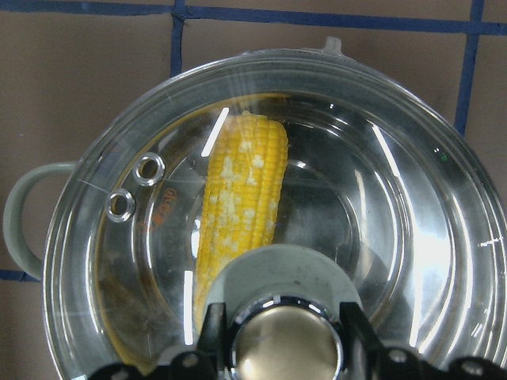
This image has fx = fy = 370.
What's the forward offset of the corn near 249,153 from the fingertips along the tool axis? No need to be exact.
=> about 3 inches
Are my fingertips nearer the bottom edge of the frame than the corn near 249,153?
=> yep
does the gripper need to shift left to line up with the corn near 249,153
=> yep
